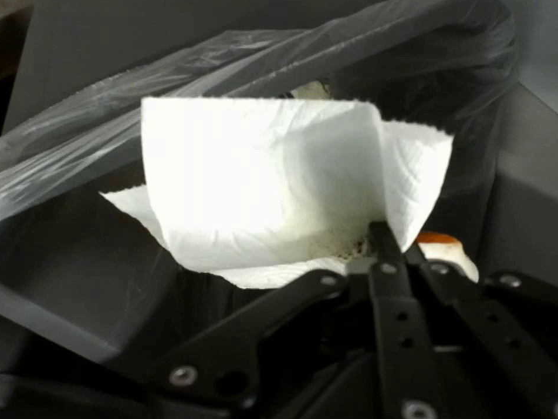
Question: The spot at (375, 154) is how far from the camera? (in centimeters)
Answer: 15.6

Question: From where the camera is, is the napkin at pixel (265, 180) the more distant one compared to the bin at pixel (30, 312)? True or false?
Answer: false

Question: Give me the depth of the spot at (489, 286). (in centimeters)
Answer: 11.8

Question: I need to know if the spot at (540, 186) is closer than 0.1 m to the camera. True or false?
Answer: false

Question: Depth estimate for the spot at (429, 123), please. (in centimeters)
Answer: 33.5

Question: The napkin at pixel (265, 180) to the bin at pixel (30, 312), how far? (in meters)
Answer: 0.243

